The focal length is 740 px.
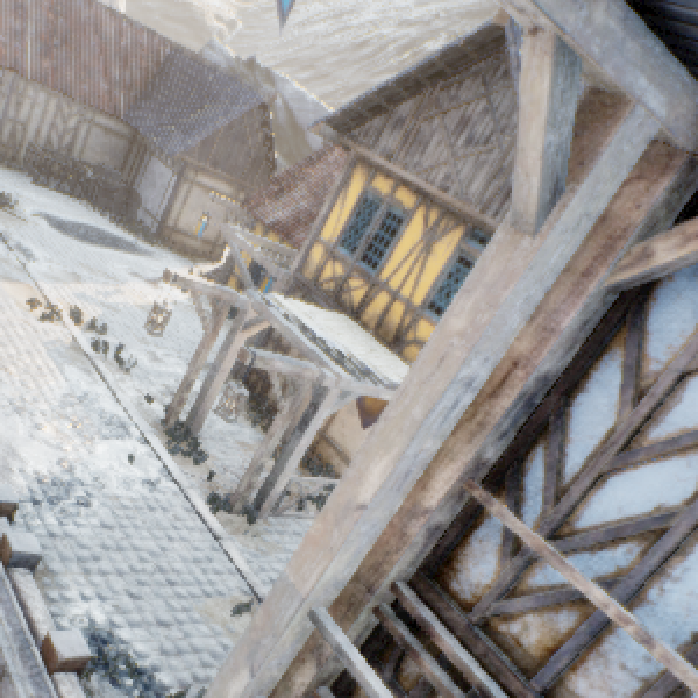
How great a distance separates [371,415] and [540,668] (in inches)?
447

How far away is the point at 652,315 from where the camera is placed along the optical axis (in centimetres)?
431

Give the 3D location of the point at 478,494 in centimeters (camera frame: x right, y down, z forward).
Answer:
(73, 87, 440)

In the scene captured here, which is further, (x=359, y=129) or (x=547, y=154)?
(x=359, y=129)

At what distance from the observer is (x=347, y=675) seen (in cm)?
498

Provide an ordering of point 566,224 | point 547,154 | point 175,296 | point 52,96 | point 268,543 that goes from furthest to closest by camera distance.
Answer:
point 52,96 > point 175,296 > point 268,543 > point 566,224 > point 547,154

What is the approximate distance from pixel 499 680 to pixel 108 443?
9820 mm

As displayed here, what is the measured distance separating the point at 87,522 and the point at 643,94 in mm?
8996

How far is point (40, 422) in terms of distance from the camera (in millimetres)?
12067

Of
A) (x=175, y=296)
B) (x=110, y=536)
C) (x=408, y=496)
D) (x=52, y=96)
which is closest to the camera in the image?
(x=408, y=496)

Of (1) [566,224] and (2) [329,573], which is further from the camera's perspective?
(2) [329,573]

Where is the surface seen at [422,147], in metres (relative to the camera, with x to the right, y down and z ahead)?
(1.26, -3.72, 16.07)

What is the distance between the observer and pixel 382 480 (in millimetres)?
3972

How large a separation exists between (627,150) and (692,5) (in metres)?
0.74

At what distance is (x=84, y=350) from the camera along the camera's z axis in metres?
15.6

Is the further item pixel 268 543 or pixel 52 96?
pixel 52 96

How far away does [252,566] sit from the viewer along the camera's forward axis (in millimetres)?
11458

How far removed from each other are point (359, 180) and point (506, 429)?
537 inches

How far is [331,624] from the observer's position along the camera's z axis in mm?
4173

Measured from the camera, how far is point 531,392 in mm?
4346

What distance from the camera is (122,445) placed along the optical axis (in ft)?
42.1

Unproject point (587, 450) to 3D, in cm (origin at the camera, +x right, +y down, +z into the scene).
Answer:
(128, 60, 434)

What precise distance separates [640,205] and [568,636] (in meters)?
2.24
